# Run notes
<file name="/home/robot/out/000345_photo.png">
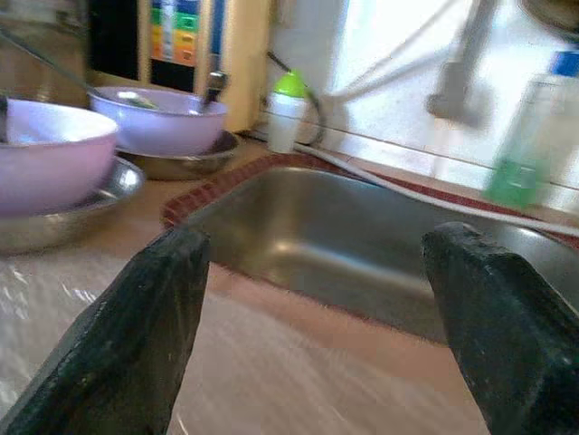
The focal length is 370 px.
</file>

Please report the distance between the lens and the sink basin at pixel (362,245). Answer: 54.7 cm.
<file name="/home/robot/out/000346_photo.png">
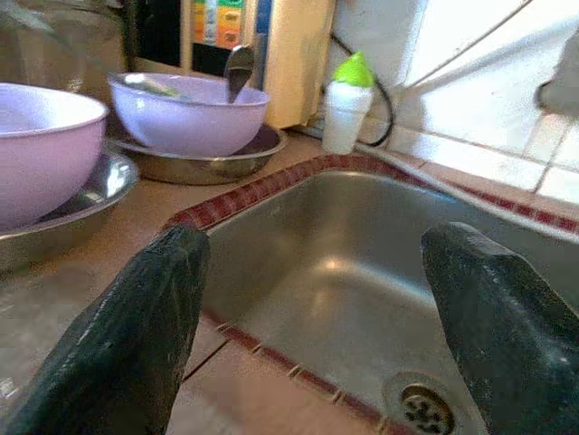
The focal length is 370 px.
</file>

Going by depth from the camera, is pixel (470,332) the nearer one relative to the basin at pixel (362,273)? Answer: Yes.
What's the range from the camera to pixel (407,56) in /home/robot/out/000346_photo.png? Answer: 46.7 cm.
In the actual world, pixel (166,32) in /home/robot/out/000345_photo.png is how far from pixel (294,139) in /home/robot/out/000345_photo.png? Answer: 21.5 cm.
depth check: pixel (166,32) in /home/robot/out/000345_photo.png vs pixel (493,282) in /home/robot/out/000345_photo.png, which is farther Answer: Pixel (166,32) in /home/robot/out/000345_photo.png.
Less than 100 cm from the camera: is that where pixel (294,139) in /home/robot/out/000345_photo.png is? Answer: Yes.
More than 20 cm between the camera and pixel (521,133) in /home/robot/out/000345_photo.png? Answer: Yes.
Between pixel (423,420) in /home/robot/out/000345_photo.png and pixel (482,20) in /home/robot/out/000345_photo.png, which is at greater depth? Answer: Pixel (482,20) in /home/robot/out/000345_photo.png.
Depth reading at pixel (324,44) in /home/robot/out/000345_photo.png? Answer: 56.6 cm.
